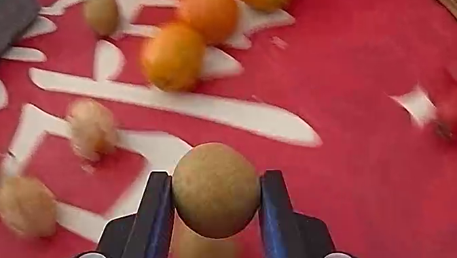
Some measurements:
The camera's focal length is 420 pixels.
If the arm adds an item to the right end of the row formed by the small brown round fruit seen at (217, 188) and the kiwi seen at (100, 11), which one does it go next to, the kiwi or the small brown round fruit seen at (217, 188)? The small brown round fruit.
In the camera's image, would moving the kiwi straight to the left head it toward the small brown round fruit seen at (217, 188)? No.
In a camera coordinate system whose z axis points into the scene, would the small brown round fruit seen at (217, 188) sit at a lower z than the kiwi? Yes.
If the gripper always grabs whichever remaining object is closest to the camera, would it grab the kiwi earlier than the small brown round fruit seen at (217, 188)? No.
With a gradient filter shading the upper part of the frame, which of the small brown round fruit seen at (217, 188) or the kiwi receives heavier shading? The kiwi.
